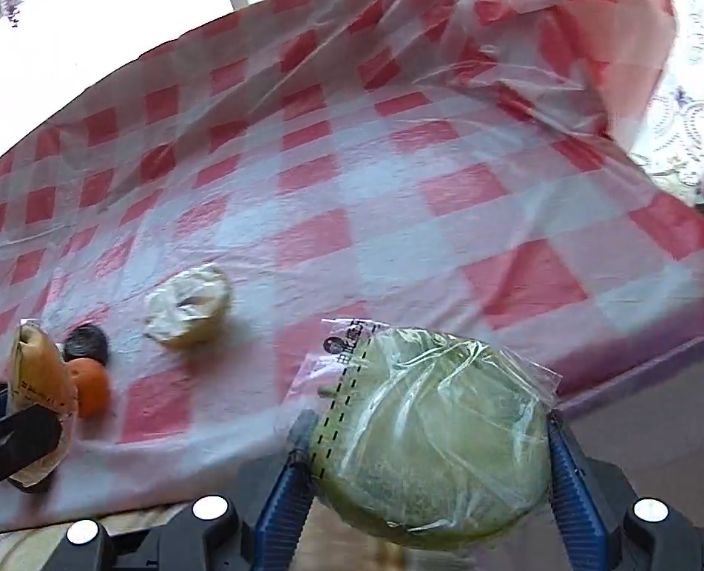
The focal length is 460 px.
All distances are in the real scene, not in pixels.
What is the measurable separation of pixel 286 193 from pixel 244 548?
35.6cm

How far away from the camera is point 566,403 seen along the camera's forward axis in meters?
0.172

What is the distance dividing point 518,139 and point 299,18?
16.89 inches

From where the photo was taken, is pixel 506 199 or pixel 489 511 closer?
pixel 489 511

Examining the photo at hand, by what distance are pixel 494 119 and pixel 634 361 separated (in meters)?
0.288

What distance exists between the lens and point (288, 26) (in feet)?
1.955

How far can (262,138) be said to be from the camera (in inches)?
21.61

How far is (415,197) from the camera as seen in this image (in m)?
0.328

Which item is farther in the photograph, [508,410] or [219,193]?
[219,193]

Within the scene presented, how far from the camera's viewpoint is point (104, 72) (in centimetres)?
66.2

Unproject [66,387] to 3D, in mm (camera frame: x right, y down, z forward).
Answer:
(-115, 38, 152)

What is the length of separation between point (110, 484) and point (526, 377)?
0.236 m

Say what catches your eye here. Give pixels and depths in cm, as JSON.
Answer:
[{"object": "plastic bag", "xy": [435, 447], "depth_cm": 9.3}]

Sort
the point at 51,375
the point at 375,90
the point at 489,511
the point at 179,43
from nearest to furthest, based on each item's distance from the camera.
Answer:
the point at 489,511
the point at 51,375
the point at 375,90
the point at 179,43

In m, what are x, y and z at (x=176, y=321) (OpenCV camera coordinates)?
(-0.108, 0.021, 0.263)

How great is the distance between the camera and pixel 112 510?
21.1cm

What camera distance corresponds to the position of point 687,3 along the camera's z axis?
2.039 ft

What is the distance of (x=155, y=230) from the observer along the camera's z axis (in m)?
0.451
